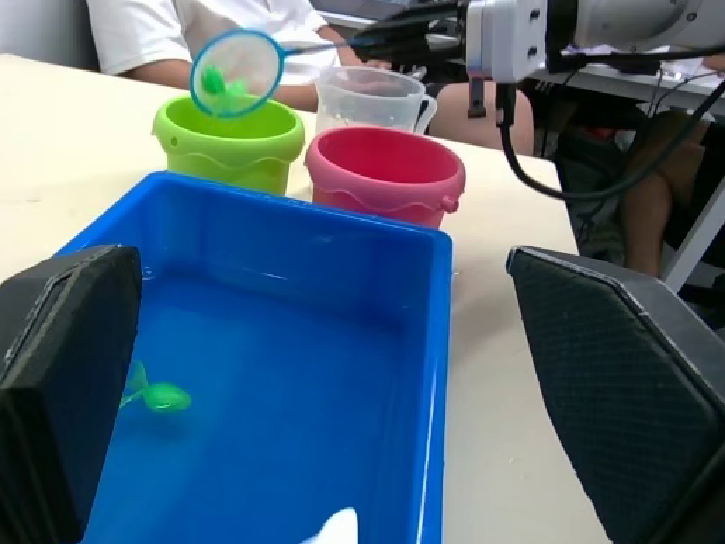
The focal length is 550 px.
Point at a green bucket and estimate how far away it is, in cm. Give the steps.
Position in the image: (249, 152)
Edge pixels: (155, 121), (299, 153)
Size in the image = √((299 - 155)² + (153 - 121)²) = 148 px
Real size ≈ 10.5 cm
Distance from the camera = focal length · real size / size in the image = 550 · 10.5 / 148 = 39.0 cm
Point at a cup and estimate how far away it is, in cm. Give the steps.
Position in the image: (358, 96)
Edge pixels: (319, 99), (433, 99)
Size in the image = 433 - 319 = 114 px
Real size ≈ 8.8 cm
Distance from the camera = focal length · real size / size in the image = 550 · 8.8 / 114 = 42.5 cm
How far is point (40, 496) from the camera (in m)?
0.064
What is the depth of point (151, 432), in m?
0.264
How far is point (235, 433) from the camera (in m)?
0.269
